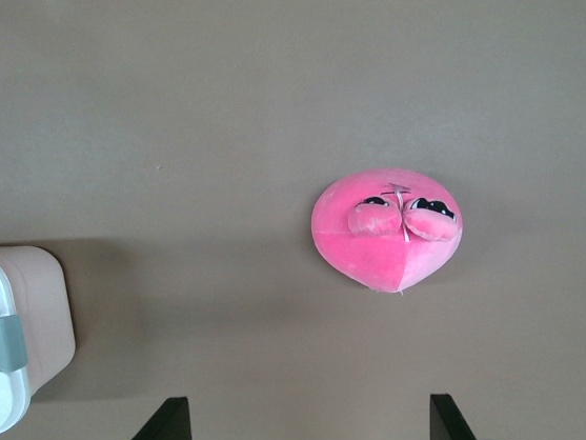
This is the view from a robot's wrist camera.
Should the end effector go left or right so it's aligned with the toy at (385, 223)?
Right
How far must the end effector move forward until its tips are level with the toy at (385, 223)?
23.2 cm
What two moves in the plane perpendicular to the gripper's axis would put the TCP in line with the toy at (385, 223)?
5.8 cm to the right and 6.2 cm up
